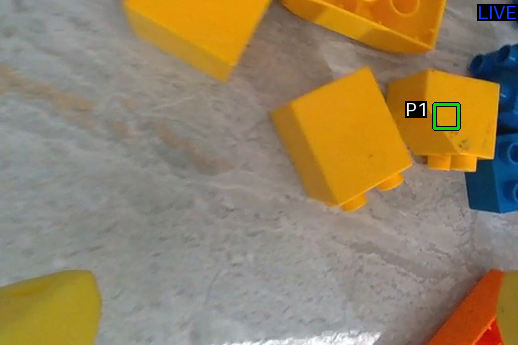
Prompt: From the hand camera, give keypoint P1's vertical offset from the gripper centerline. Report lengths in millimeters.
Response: 10 millimeters up

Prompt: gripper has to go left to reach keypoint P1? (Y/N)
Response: N

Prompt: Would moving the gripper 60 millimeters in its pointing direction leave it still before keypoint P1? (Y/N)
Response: Y

